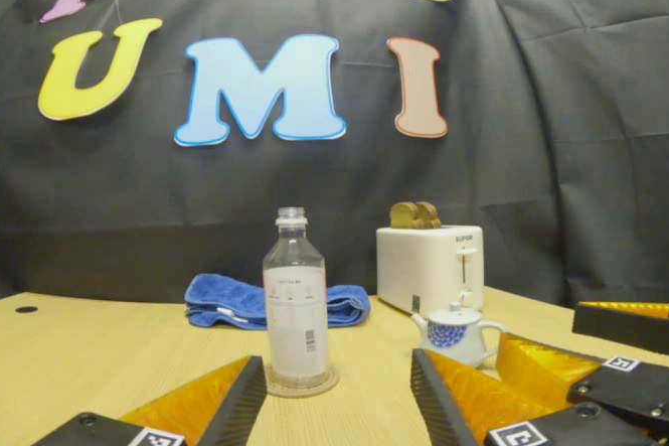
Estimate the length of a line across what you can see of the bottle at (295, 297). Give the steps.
Real size ≈ 5.4 cm
Edges: (266, 299), (325, 296)
Size in pixels = √((325 − 266)² + (299 − 296)²) = 59 px
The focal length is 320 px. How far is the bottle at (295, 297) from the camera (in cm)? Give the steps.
Distance from the camera = focal length × real size ÷ size in pixels = 320 × 5.4 ÷ 59 = 29.3 cm
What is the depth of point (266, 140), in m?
0.629
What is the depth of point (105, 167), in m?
0.565
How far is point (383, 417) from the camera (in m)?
0.231
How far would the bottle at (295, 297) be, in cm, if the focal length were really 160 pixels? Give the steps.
Distance from the camera = focal length × real size ÷ size in pixels = 160 × 5.4 ÷ 59 = 14.6 cm
